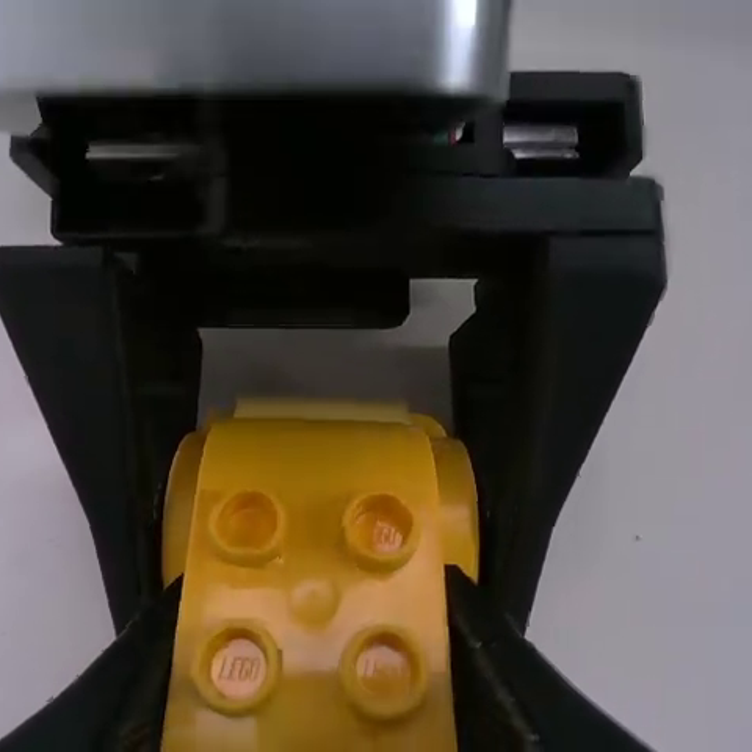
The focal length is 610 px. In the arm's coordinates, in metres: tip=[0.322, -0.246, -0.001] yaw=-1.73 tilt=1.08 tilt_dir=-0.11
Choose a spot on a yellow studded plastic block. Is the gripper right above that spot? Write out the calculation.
Yellow studded plastic block: at (306, 517)
Where the gripper would land: (320, 603)
Error right in the picture ≈ 0.000 m
Error up in the picture ≈ 0.007 m
Picture right, in the arm's axes = (cos(yaw), sin(yaw)) = (cos(-1.73), sin(-1.73)) = (-0.159, -0.987)
Picture up, in the arm's axes = (-sin(yaw), cos(yaw)) = (0.987, -0.159)
Move = error right · picture right + error up · picture up = 0.000 · (-0.159, -0.987) + 0.007 · (0.987, -0.159) = (0.007, -0.001) m
New position = tip + move = (0.322, -0.246) + (0.007, -0.001) = (0.329, -0.247) m
Length of the move = √(0.007² + (-0.001)²) = 0.007 m
Lined up (within 0.02 m)? 0.007 < 0.02, so yes
